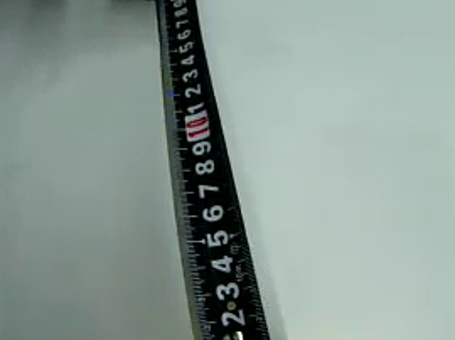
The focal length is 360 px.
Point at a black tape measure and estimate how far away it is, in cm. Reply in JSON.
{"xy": [216, 258], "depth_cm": 11.8}
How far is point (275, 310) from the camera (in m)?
0.133
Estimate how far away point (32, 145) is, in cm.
16.3
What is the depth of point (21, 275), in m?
0.137
